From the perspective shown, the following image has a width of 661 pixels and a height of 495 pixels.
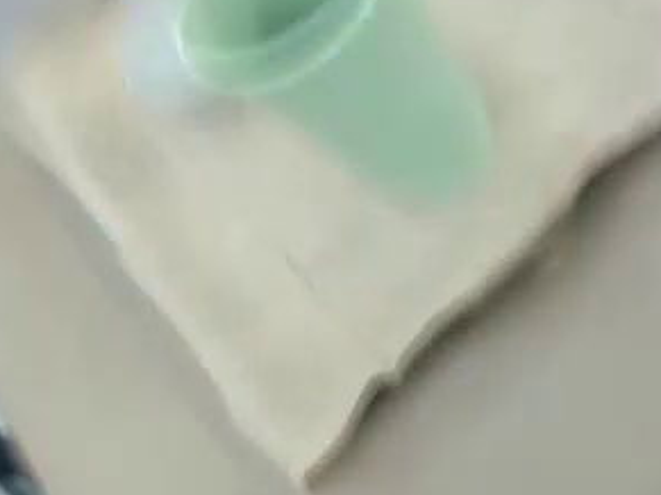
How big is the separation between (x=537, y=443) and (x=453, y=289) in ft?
0.259

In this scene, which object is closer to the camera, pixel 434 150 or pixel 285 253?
pixel 434 150

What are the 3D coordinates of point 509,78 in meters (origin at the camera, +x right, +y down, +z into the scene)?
(0.088, -0.087, 0.403)

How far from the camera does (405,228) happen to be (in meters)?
0.401

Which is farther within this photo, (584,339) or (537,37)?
(537,37)

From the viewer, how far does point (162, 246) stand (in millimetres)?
458

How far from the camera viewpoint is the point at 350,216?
41.9 centimetres

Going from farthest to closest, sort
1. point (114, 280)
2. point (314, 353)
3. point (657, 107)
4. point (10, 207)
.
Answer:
point (10, 207)
point (114, 280)
point (314, 353)
point (657, 107)

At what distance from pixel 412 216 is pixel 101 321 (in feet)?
0.687

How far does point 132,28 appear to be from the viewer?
55.4cm

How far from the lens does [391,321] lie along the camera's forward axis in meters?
0.383

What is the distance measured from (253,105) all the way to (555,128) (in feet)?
0.590

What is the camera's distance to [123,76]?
0.537m

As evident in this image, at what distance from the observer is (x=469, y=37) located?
16.68 inches

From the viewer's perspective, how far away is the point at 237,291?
0.431m

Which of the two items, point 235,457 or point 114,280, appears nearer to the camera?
point 235,457

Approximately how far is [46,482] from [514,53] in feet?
1.210

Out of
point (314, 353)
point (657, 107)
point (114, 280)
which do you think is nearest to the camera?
point (657, 107)

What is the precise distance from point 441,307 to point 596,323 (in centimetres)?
7.0

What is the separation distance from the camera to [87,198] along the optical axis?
0.493 meters

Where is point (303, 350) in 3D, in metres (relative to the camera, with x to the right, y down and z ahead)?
(-0.014, 0.050, 0.402)

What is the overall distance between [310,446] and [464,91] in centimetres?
17.4

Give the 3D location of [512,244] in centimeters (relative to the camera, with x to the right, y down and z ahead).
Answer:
(8.1, -0.2, 36.3)
